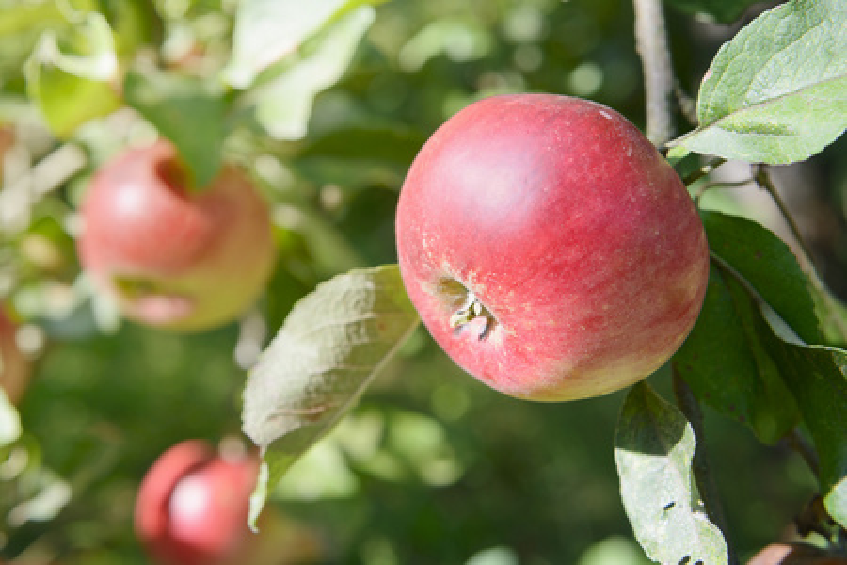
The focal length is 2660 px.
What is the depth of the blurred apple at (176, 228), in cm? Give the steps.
Opposite edges: (78, 240), (274, 240)
Real span: about 5.9 cm
Span in the image = 274 - 78 = 196 px
Depth = focal length * real span / span in the image = 2660 * 5.9 / 196 = 80.1 cm
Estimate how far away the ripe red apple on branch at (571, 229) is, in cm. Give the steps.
Opposite edges: (396, 251), (709, 252)
Real span: about 7.2 cm
Span in the image = sqrt((709 - 396)^2 + (252 - 251)^2) = 313 px
Depth = focal length * real span / span in the image = 2660 * 7.2 / 313 = 61.2 cm
